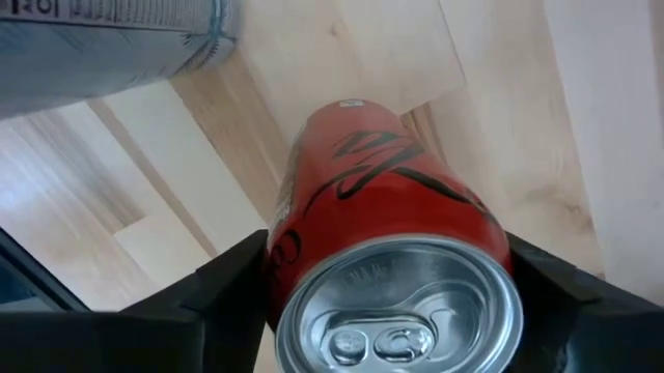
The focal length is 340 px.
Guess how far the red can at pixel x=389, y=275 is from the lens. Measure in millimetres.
69 mm.

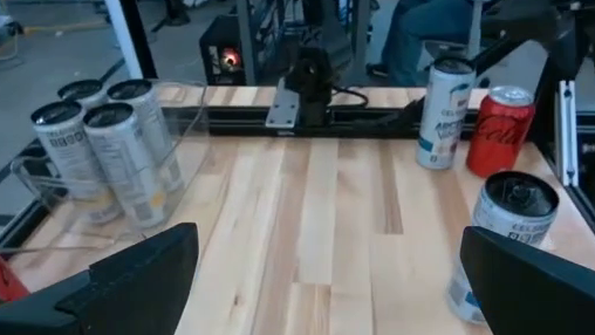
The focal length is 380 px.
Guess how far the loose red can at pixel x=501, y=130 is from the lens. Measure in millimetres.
508 mm.

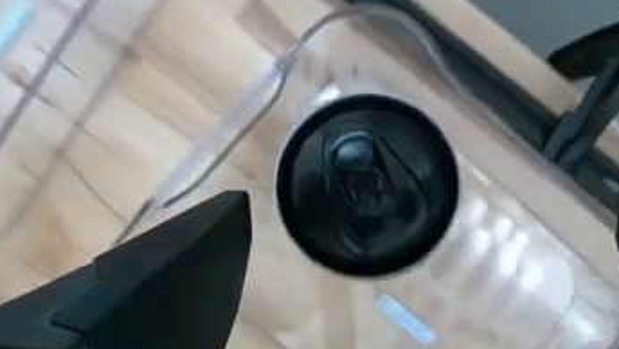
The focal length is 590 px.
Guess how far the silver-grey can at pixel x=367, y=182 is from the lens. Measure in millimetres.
173 mm.

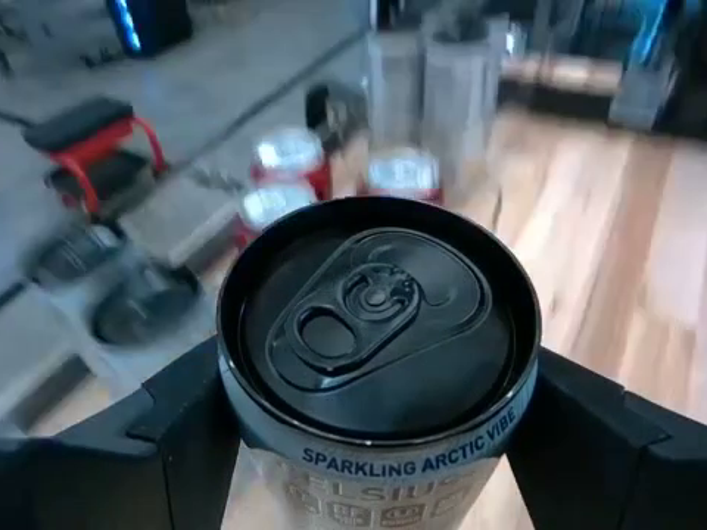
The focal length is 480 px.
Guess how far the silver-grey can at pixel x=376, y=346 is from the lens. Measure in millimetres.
82 mm.

